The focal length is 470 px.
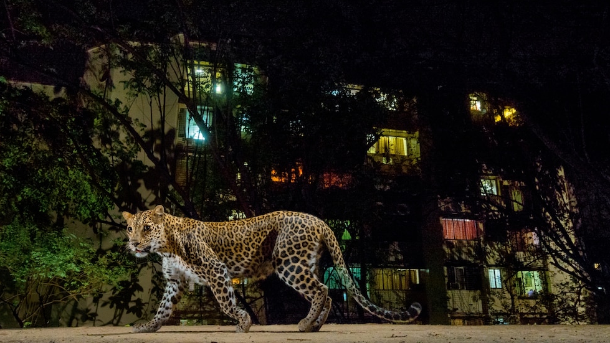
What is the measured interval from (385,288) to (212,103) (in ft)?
42.9

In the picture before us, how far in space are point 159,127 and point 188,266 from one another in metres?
11.3

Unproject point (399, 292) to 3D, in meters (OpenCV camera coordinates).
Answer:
(4.15, 5.36, 21.14)

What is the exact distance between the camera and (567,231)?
14881 millimetres

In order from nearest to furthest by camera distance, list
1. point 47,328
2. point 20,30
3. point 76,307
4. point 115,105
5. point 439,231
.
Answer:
1. point 47,328
2. point 20,30
3. point 115,105
4. point 76,307
5. point 439,231

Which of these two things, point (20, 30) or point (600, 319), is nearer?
point (20, 30)

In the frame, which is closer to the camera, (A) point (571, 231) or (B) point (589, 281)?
(B) point (589, 281)

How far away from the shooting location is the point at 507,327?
212 inches

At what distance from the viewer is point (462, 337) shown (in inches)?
129

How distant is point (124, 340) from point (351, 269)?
13548 mm

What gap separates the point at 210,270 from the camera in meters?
5.44

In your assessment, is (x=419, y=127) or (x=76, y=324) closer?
(x=76, y=324)

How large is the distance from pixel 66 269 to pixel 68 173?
2299 mm

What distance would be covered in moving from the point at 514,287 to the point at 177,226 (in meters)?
19.4

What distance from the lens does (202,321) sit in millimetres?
14881

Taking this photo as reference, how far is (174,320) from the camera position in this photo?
1514 cm

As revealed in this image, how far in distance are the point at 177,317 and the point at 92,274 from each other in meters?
3.98

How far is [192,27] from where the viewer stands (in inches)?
404

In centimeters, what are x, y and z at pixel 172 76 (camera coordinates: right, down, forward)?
(-461, -329, 1633)

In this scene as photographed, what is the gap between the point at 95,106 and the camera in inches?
488

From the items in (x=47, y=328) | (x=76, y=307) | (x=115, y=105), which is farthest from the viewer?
(x=76, y=307)

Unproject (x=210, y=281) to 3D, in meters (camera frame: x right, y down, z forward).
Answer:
(-1.07, 1.25, 5.38)

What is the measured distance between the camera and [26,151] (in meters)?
10.9
